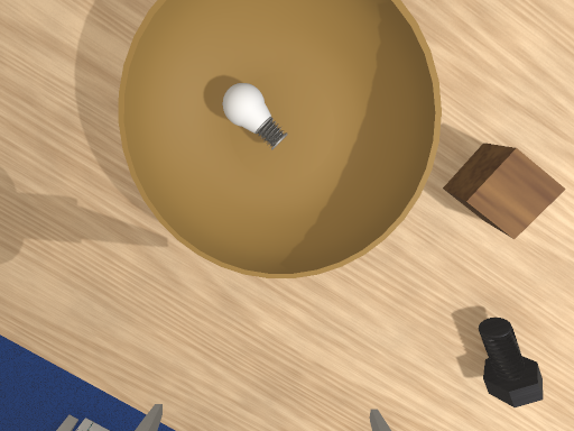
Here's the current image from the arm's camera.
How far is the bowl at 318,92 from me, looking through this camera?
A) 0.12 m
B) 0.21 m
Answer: B) 0.21 m
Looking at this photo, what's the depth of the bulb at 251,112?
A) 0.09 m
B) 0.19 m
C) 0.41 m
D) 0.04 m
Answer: B) 0.19 m
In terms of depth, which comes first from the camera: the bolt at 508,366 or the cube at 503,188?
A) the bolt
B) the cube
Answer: B) the cube
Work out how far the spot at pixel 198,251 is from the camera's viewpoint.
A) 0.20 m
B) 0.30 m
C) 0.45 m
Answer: A) 0.20 m
